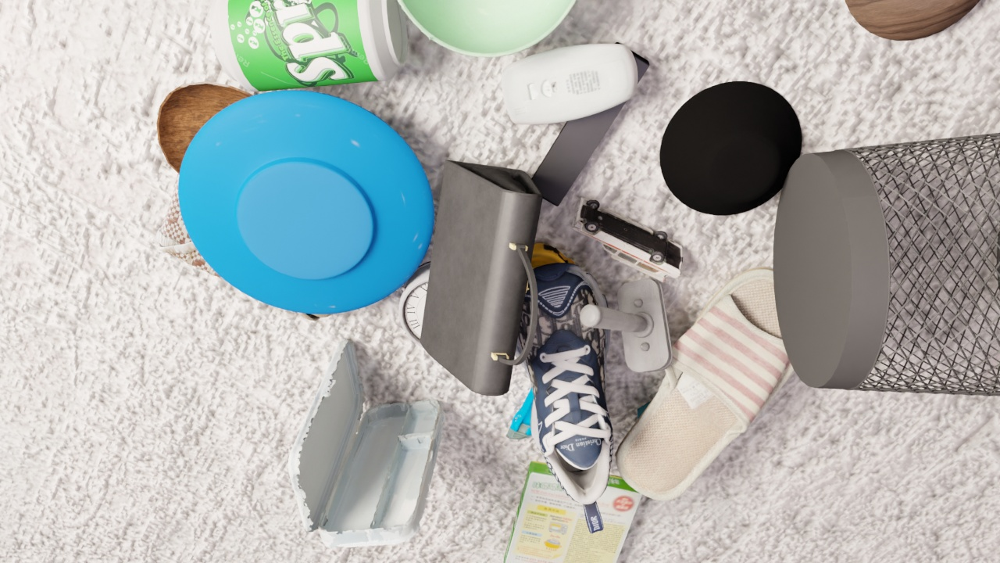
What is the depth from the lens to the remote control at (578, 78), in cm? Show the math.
Opposite edges: (503, 96), (638, 70)
Physical span across the view ≈ 11.6 cm
Apparent span = sqrt((638 - 503)^2 + (96 - 70)^2) = 137 px
Focal length ≈ 720 px
Distance from the camera = focal length * physical span / apparent span = 720 * 11.6 / 137 = 61.0 cm
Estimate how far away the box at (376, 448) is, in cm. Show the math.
Opposite edges: (350, 340), (350, 547)
Physical span across the view ≈ 20.0 cm
Apparent span = 547 - 340 = 207 px
Distance from the camera = focal length * physical span / apparent span = 720 * 20.0 / 207 = 69.6 cm
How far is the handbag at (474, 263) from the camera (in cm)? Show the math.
Opposite edges: (499, 166), (464, 385)
Physical span across the view ≈ 18.1 cm
Apparent span = sqrt((499 - 464)^2 + (385 - 166)^2) = 222 px
Distance from the camera = focal length * physical span / apparent span = 720 * 18.1 / 222 = 58.7 cm
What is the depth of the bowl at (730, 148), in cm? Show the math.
Opposite edges: (660, 148), (801, 148)
Physical span across the view ≈ 12.2 cm
Apparent span = 801 - 660 = 141 px
Distance from the camera = focal length * physical span / apparent span = 720 * 12.2 / 141 = 62.3 cm
